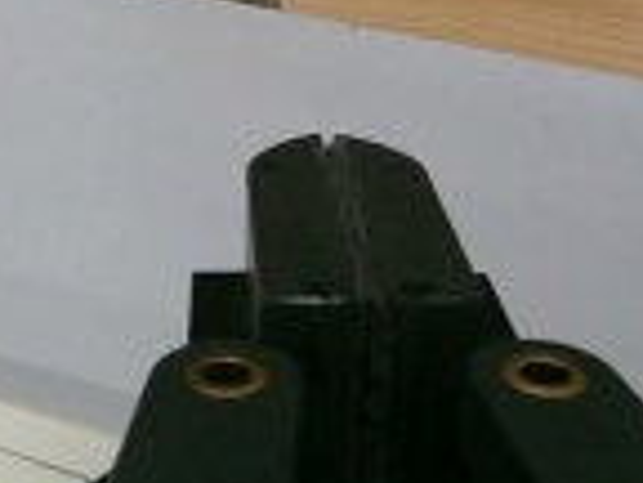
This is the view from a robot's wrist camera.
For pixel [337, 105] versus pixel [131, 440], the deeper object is pixel [337, 105].
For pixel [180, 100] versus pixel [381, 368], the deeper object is pixel [180, 100].
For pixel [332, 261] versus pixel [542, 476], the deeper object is pixel [332, 261].
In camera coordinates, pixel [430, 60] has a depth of 10.0 inches.
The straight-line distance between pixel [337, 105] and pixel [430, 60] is 1.2 inches.
